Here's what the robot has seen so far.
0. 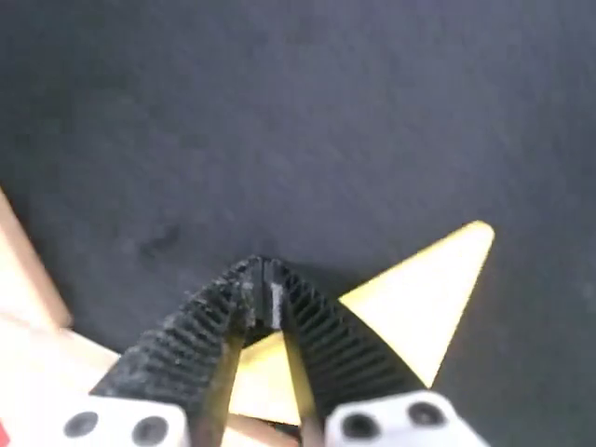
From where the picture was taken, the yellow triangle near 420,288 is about 0.111 m away.
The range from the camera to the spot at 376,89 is 0.103 m.
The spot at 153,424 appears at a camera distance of 0.075 m.
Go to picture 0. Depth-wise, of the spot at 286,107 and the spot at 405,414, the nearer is the spot at 405,414.
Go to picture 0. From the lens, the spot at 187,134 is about 0.104 m away.
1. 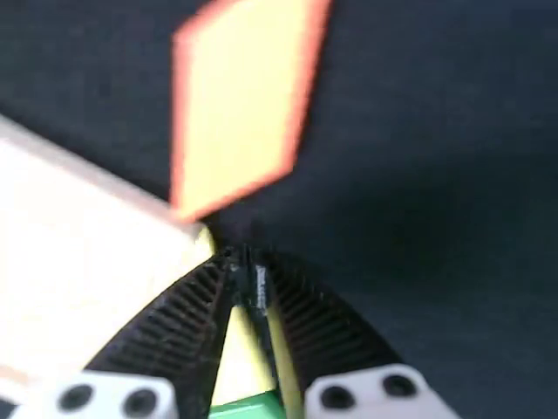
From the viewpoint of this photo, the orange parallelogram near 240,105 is 0.099 m away.
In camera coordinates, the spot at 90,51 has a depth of 0.098 m.
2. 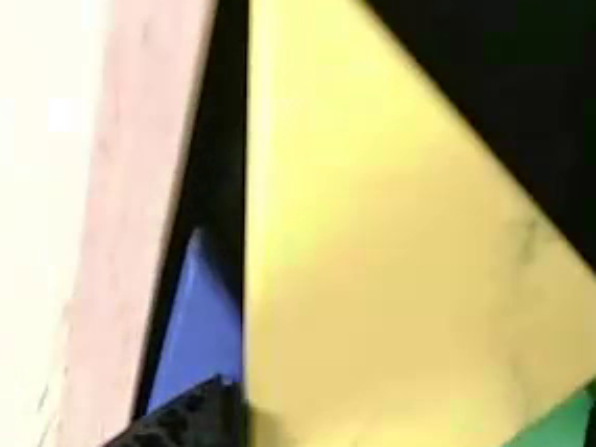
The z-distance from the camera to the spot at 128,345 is 0.132 m.
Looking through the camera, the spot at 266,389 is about 0.121 m away.
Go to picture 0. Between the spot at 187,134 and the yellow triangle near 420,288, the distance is 0.072 m.
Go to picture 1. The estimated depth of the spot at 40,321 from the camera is 0.147 m.
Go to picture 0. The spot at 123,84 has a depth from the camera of 0.100 m.
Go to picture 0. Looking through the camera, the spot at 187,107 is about 0.102 m away.
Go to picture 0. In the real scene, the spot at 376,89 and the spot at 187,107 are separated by 0.046 m, point to point.
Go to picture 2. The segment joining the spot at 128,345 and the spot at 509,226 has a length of 0.056 m.
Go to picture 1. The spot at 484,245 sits 0.119 m from the camera.
